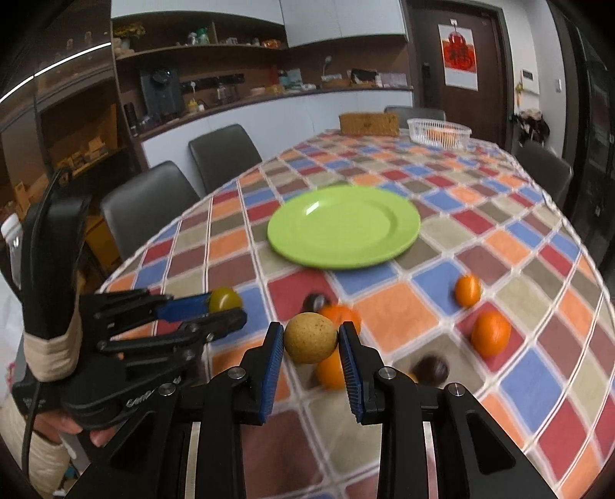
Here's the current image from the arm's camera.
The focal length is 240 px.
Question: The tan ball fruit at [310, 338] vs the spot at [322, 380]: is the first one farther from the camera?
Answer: No

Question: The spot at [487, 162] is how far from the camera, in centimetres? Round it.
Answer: The spot at [487, 162] sits about 55 centimetres away.

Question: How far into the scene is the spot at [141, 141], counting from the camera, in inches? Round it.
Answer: About 28 inches.

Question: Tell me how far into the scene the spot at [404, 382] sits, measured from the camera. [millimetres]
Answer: Approximately 69 millimetres.

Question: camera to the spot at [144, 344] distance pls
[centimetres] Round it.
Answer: Depth: 10 centimetres.

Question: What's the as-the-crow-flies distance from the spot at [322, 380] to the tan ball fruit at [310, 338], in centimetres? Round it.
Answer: ~7 centimetres

